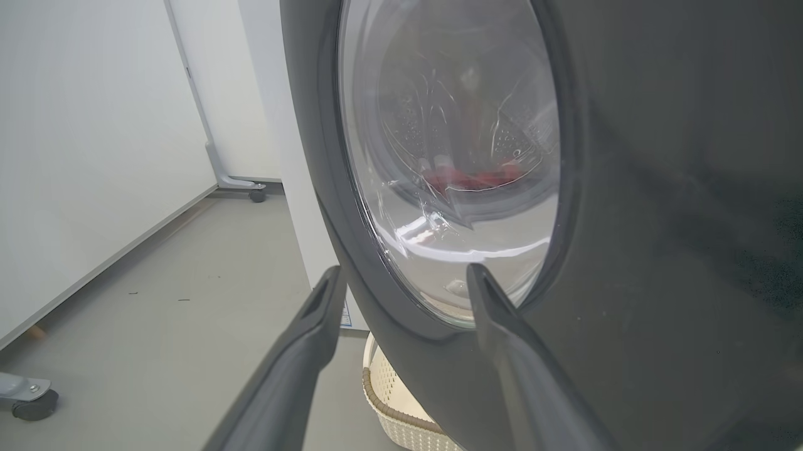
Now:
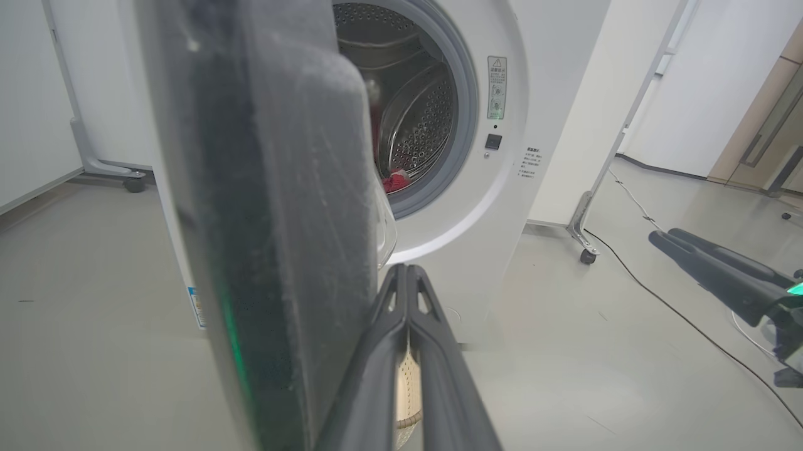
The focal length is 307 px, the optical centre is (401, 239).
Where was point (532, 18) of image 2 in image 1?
out of view
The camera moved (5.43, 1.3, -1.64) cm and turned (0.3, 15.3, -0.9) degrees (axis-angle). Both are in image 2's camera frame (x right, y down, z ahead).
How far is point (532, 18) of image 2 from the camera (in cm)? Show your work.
In image 1: out of view, so can't triangulate
Depth ≈ 35.6 cm
